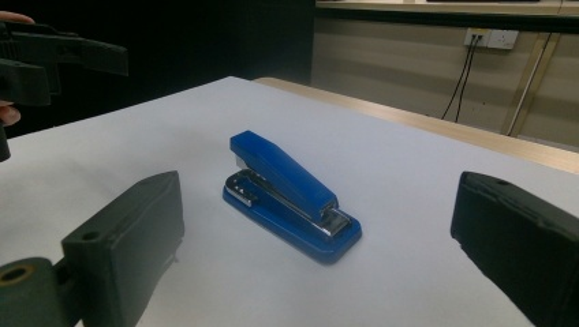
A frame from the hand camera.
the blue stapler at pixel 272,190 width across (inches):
2.3
